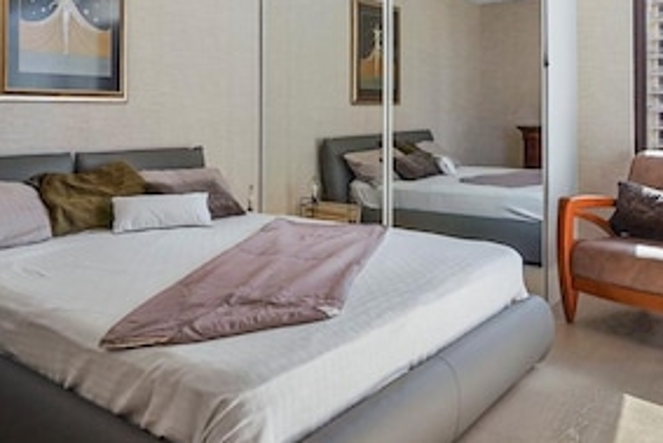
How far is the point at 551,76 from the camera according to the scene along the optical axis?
3.95 meters

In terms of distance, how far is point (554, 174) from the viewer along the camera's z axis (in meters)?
4.05

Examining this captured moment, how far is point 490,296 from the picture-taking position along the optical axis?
283 cm

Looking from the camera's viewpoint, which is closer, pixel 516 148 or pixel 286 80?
pixel 516 148

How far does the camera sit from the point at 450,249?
2994mm

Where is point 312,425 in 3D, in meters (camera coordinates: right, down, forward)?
(-0.06, 0.53, 1.86)

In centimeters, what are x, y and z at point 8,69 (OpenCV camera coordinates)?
(-176, -82, 327)

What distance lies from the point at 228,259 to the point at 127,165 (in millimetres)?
1329

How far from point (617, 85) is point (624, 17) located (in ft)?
1.41

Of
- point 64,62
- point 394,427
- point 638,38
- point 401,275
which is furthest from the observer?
point 638,38

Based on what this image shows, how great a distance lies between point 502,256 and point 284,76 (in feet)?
8.22

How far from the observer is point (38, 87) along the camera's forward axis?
3.43 m

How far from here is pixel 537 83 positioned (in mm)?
3939

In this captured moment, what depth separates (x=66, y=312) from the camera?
2117 mm

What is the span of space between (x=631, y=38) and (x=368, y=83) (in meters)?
1.66

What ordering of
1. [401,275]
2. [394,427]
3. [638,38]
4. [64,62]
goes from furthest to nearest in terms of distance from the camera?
[638,38] → [64,62] → [401,275] → [394,427]

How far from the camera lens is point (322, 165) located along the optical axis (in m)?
4.77

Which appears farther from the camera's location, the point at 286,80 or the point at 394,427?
the point at 286,80

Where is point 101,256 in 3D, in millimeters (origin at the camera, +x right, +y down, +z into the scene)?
(-1011, 145, 2795)

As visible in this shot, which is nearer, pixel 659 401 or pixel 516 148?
pixel 659 401

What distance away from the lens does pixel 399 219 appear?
4596 mm

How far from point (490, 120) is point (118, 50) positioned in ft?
7.80

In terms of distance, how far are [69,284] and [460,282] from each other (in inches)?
58.5
